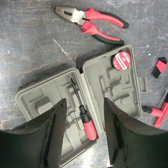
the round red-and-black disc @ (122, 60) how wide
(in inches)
~1.9 in
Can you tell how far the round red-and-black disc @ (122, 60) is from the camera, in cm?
~29.9 cm
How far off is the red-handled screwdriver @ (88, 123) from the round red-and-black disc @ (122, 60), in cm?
~15.7 cm
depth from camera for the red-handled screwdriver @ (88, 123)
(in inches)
~12.0 in
